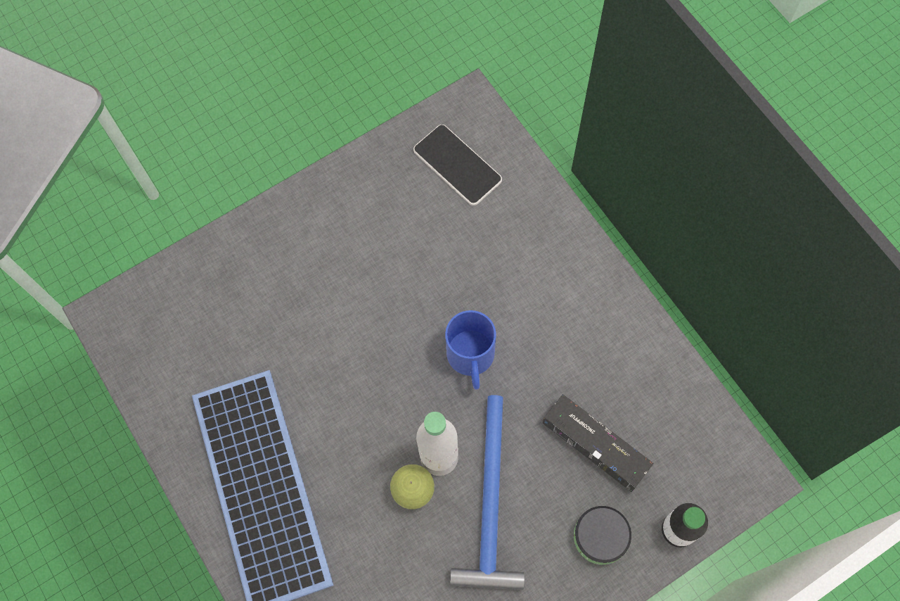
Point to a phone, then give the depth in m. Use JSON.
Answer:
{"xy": [458, 165], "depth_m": 1.850}

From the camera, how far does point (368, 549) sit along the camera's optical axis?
1.633 meters

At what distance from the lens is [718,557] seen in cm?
233.8

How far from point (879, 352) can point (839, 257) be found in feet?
0.628

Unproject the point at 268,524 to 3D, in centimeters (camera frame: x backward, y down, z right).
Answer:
(-163.2, 34.4, -28.0)

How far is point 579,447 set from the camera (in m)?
1.657

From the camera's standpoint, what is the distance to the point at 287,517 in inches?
64.37

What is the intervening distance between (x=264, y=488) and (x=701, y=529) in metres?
0.665

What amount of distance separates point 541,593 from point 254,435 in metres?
0.508

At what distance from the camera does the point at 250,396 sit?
170.3 cm

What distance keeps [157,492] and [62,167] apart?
754 millimetres

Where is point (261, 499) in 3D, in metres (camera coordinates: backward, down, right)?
(-1.648, 0.309, -0.292)

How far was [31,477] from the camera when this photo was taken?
7.961 feet

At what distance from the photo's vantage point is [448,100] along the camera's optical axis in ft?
6.246

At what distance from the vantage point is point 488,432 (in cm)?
167.1

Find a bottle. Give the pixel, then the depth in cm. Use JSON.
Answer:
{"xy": [437, 444], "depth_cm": 151.4}

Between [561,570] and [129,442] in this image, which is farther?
[129,442]

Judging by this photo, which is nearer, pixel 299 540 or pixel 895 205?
pixel 299 540

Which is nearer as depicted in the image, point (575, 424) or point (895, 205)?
point (575, 424)
